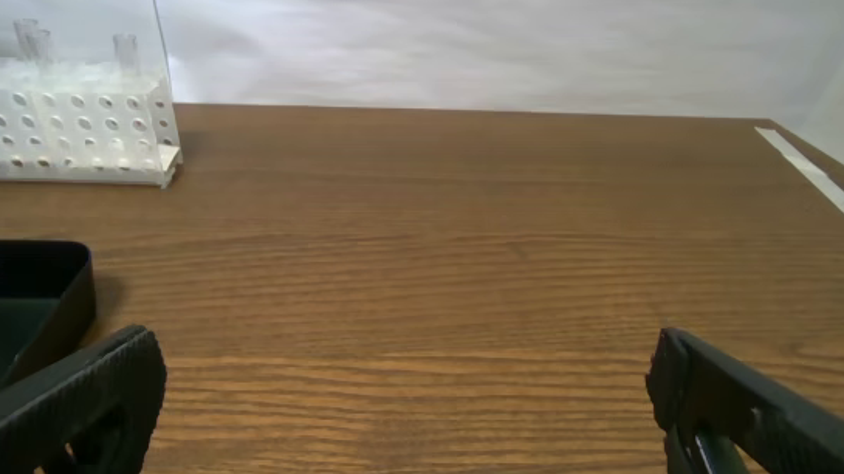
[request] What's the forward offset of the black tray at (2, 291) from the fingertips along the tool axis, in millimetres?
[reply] ~152 millimetres.
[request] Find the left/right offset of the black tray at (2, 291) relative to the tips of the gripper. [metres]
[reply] Left: 0.271 metres.
